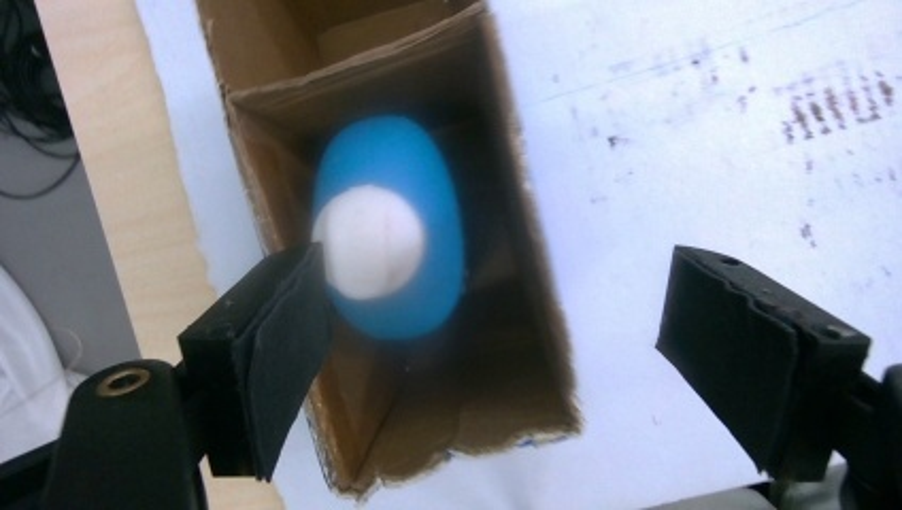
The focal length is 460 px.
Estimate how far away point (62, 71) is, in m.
0.362
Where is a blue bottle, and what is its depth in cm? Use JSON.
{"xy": [396, 228], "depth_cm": 13.0}
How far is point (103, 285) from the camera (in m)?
1.064
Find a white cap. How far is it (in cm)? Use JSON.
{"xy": [369, 243], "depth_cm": 12.7}
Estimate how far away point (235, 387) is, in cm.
6.5
